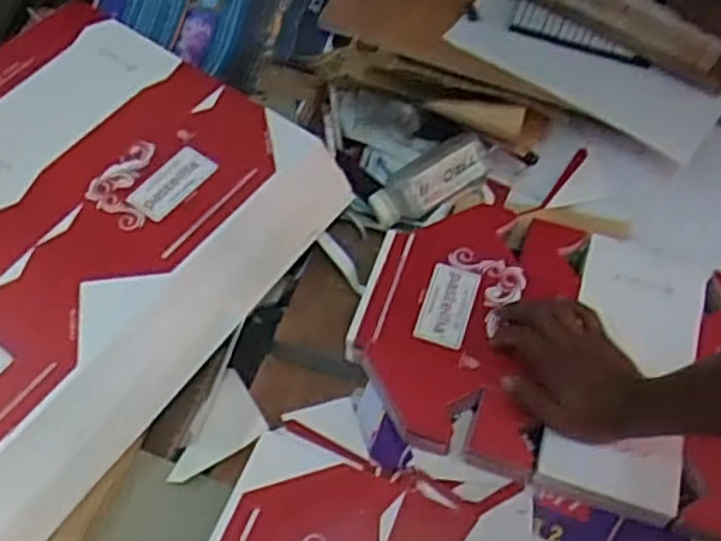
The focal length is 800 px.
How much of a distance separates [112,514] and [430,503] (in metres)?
0.285

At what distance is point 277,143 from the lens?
2.774 ft

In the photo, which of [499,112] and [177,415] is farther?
[499,112]

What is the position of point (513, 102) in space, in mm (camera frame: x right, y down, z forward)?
(167, -183, 870)

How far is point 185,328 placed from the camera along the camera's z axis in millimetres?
773

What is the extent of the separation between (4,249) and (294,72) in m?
0.397

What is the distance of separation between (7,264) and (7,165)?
0.429ft

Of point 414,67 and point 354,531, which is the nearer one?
point 354,531

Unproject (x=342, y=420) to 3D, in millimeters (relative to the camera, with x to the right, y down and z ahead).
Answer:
(-17, 146, 776)

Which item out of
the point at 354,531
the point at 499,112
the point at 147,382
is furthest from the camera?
the point at 499,112

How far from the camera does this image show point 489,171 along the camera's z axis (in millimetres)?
885

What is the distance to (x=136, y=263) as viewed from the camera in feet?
2.507

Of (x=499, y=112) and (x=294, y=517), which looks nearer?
(x=294, y=517)

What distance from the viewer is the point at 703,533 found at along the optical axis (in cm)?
73.0

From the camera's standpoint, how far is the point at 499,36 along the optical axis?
943 millimetres

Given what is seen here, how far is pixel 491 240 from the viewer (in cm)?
84.6

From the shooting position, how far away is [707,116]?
2.904ft

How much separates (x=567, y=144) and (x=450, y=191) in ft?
0.475

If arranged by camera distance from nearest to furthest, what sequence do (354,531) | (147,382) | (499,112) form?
(354,531) → (147,382) → (499,112)

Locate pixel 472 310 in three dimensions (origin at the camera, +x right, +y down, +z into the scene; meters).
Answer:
(0.112, 0.039, 0.797)

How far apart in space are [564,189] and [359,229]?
0.232 m

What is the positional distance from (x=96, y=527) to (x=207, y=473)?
0.105m

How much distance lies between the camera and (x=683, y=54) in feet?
2.809
